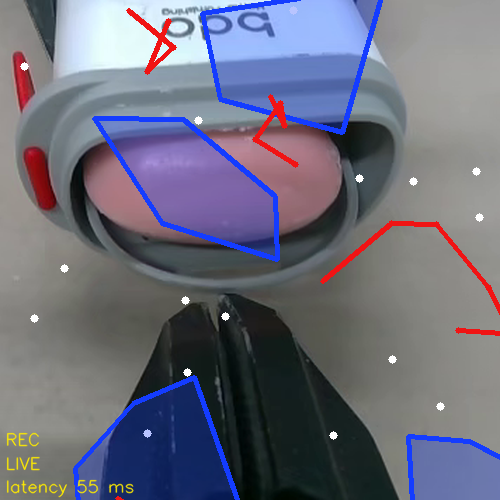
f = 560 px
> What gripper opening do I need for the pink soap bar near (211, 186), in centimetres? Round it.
Looks like 2 centimeters.
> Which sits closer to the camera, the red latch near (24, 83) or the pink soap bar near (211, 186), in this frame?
the pink soap bar
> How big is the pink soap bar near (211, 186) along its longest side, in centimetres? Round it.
It's 5 centimeters long.
